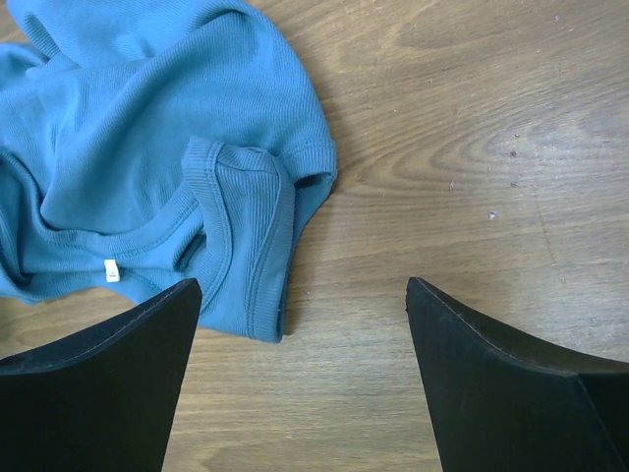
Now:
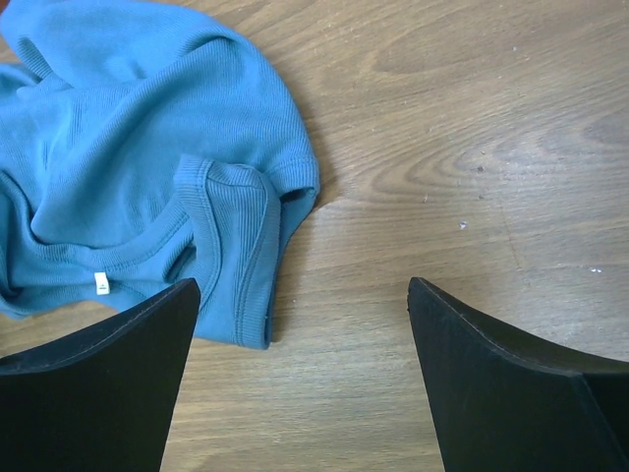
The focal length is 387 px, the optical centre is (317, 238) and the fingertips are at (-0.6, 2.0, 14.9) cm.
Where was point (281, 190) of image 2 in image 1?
[295, 175]
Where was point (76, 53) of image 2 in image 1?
[83, 31]
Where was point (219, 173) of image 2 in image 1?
[230, 157]
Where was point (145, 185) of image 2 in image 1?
[155, 169]
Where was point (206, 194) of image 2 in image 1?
[216, 180]
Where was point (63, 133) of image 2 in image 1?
[71, 115]
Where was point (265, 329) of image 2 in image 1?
[278, 322]
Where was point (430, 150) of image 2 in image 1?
[458, 133]
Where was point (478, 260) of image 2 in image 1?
[508, 253]
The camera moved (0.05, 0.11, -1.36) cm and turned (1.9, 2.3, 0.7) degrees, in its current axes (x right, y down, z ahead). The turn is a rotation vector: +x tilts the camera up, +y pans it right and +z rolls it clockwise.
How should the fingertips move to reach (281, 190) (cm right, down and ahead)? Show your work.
In image 1: (295, 175)
Lens distortion: small
Corrected for the turn = (295, 175) rotated by (-1.9, -2.3, -0.7) degrees = (279, 188)
Parallax in x = 279 - 281 = -2 px, too small to triangulate
Estimated depth: about 22.2 cm
Right of the camera = (x - centre x) * depth / focal length = (281 - 317) * 22.2 / 387 = -2.1 cm
Down from the camera = (y - centre y) * depth / focal length = (190 - 238) * 22.2 / 387 = -2.8 cm
Offset = (right, down, depth) - fingertips = (-2.1, -2.8, 22.2) - (-0.6, 2.0, 14.9) = (-1.5, -4.8, 7.3) cm
Between the fingers? no
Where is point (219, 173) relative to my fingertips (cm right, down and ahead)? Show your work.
In image 1: (230, 157)
Lens distortion: small
Corrected for the turn = (230, 157) rotated by (-1.9, -2.3, -0.7) degrees = (213, 171)
Parallax in x = 213 - 219 = -6 px, too small to triangulate
Estimated depth: about 20.8 cm
Right of the camera = (x - centre x) * depth / focal length = (219 - 317) * 20.8 / 387 = -5.3 cm
Down from the camera = (y - centre y) * depth / focal length = (173 - 238) * 20.8 / 387 = -3.5 cm
Offset = (right, down, depth) - fingertips = (-5.3, -3.5, 20.8) - (-0.6, 2.0, 14.9) = (-4.7, -5.5, 5.9) cm
Between the fingers? no
